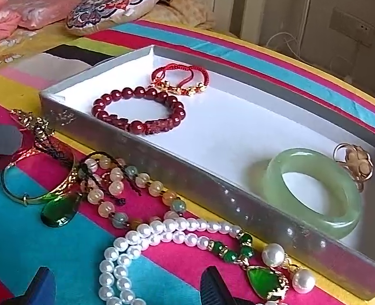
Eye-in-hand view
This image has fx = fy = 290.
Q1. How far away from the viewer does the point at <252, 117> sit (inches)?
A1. 11.2 in

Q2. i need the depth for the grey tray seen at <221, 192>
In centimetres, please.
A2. 16.8 cm

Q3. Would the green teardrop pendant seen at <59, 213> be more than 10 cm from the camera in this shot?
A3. yes

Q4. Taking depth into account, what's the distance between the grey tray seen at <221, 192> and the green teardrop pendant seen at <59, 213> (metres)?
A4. 0.097 m

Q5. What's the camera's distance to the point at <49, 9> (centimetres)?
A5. 115.4 cm

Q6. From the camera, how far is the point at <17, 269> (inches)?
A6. 5.1 in

